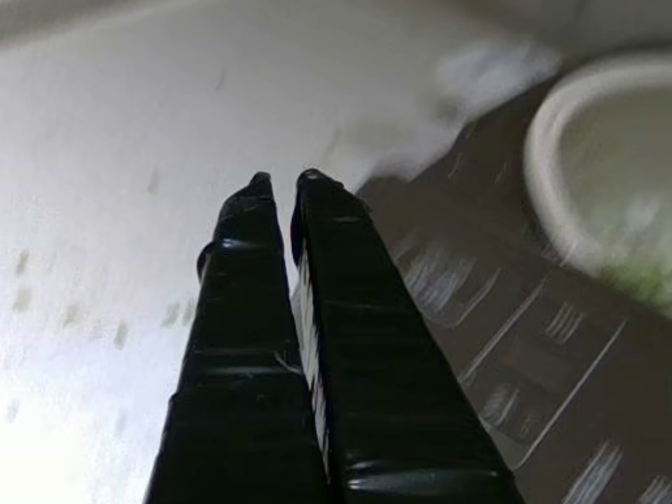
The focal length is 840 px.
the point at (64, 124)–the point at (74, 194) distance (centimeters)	6.1
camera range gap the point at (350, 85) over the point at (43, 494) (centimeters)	23.5
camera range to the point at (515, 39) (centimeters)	61.8
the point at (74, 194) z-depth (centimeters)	42.3
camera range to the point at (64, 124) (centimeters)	46.2
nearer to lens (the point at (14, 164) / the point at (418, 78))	point at (14, 164)
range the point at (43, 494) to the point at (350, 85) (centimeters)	32.8
